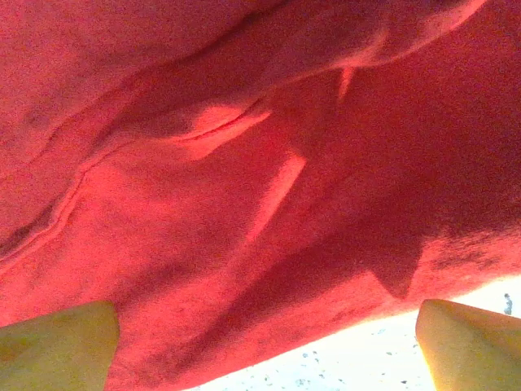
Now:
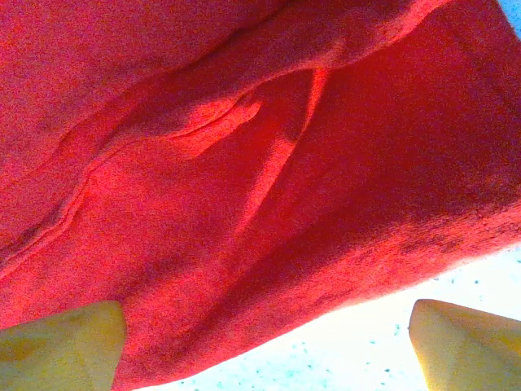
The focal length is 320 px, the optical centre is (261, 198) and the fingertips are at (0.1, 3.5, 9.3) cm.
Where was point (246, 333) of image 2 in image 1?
[257, 345]
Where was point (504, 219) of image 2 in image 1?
out of view
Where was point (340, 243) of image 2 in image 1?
[363, 256]
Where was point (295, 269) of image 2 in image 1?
[312, 281]
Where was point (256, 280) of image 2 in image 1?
[269, 292]
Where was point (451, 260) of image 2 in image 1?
[487, 278]
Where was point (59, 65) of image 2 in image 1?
[46, 51]
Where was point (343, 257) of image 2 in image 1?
[365, 271]
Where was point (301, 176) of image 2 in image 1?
[320, 181]
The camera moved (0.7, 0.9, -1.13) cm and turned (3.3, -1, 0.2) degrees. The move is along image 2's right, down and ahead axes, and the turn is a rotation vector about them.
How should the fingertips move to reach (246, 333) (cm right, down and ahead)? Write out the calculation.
In image 1: (257, 345)
Lens distortion: small
Without the rotation = (257, 345) rotated by (-3.3, 1, -0.2) degrees = (263, 368)
Shift in y = 368 - 333 = 35 px
Pixels from centre = 368 - 198 = 170 px
Depth = (focal length * move down - pixels from centre * move ahead) / shift = (320 * 0.9 - 170 * (-1.13)) / 35 = (288 - (-192.1)) / 35 = 480.1 / 35 = 13.7 cm
Right of the camera = (x - centre x) * depth / focal length = (246 - 261) * 13.7 / 320 = -0.6 cm
Down from the camera = (y - centre y) * depth / focal length = (333 - 198) * 13.7 / 320 = 5.8 cm
From the fingertips = (right, down, depth) - fingertips = (-0.6, 5.8, 13.7) - (0.1, 3.5, 9.3) = (-0.7, 2.3, 4.4) cm
Is that point where the fingertips would close? no
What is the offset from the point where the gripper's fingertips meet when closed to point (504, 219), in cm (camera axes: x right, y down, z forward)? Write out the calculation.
In image 1: out of view, so can't triangulate
Estimated depth ≈ 9.5 cm
Right of the camera = (x - centre x) * depth / focal length = (504 - 261) * 9.5 / 320 = 7.2 cm
Down from the camera = (y - centre y) * depth / focal length = (219 - 198) * 9.5 / 320 = 0.6 cm
From the fingertips = (right, down, depth) - fingertips = (7.2, 0.6, 9.5) - (0.1, 3.5, 9.3) = (7.1, -2.9, 0.2) cm
Is that point where the fingertips would close? no
